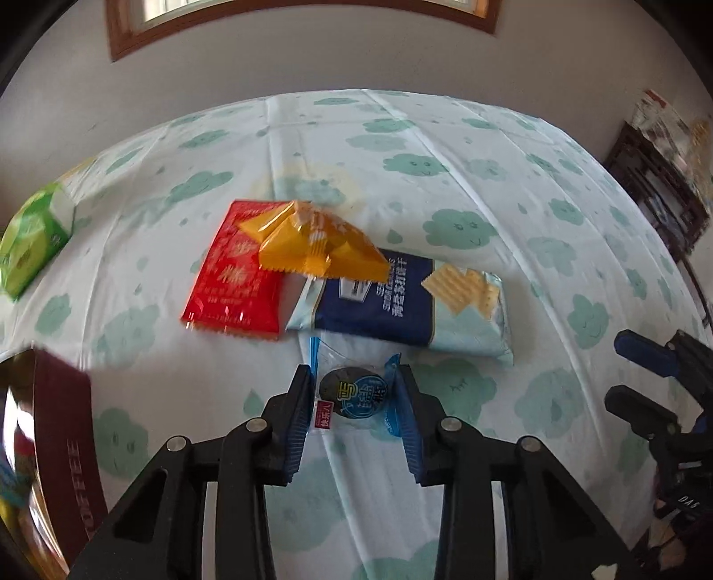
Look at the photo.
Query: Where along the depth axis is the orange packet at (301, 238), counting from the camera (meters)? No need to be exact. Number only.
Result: 0.12
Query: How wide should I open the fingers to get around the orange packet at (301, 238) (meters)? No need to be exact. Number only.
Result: 0.03
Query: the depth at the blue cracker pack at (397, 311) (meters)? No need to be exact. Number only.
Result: 0.14
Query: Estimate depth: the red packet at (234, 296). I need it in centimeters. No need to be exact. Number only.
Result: 14
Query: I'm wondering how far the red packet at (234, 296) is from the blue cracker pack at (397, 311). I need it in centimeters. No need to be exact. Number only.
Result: 9
